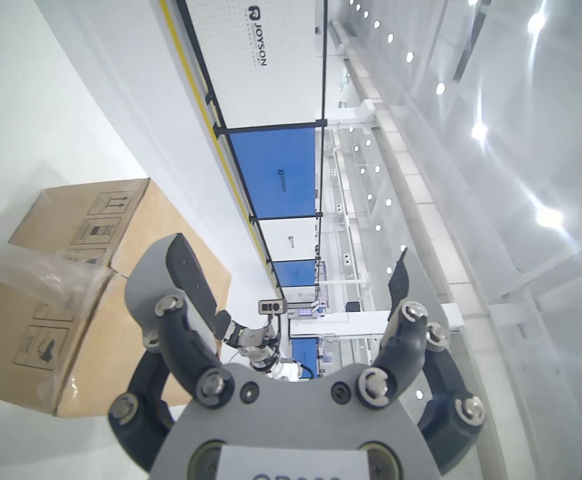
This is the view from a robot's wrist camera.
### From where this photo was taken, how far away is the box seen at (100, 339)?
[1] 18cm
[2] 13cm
[1]

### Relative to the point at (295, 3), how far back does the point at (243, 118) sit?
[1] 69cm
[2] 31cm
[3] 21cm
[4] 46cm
[1]

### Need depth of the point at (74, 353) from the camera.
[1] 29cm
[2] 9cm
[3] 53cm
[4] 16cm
[4]

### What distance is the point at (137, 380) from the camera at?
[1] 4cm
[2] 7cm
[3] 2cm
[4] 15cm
[2]

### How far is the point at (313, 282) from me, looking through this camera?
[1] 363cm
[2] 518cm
[2]

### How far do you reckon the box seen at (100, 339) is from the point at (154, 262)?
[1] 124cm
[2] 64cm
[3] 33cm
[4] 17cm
[4]

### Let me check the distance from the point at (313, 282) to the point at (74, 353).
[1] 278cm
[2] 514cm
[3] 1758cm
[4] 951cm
[2]

